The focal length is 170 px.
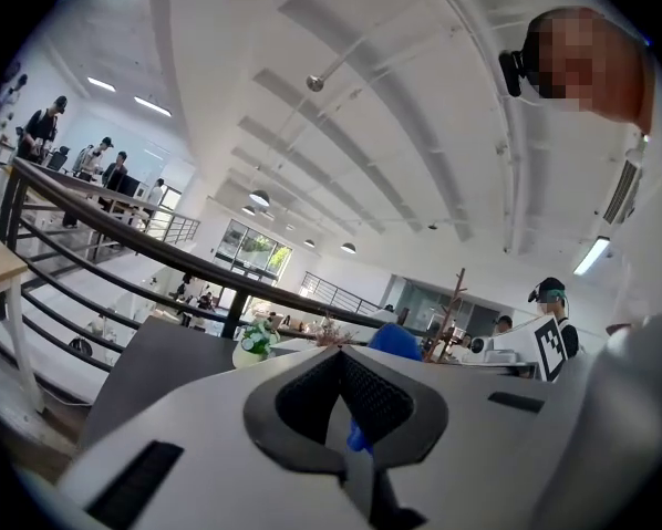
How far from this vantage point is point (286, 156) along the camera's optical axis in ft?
13.116

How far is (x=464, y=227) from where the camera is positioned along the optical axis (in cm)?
362.2

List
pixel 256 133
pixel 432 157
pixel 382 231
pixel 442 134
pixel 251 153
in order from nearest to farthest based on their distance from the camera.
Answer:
pixel 442 134 < pixel 432 157 < pixel 256 133 < pixel 251 153 < pixel 382 231

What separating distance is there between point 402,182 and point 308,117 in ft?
8.082

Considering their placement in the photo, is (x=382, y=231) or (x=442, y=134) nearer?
(x=442, y=134)

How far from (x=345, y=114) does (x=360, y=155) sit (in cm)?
102.3

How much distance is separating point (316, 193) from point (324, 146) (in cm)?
217.7

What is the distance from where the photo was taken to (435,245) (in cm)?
460.8

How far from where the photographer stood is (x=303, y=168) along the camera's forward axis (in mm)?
4314

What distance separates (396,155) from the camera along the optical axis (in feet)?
9.387

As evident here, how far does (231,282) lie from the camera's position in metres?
0.721

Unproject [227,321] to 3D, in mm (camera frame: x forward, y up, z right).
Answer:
(701, -264, -489)

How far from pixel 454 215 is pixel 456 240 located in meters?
1.205

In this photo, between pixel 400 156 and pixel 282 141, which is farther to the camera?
pixel 282 141

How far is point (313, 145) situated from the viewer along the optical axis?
3.545 metres

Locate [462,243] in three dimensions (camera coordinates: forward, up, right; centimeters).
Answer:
(400.7, 61.3, 373.2)

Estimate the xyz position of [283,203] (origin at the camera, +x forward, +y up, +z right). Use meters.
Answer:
(6.760, 2.628, -2.001)

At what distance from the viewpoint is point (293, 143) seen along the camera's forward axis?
3.660 metres

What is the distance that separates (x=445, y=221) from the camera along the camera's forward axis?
11.722 feet

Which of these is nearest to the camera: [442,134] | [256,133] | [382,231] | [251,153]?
[442,134]

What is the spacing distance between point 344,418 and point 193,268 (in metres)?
0.823

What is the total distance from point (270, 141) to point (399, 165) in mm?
3248

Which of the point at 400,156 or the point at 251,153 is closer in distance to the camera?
the point at 400,156
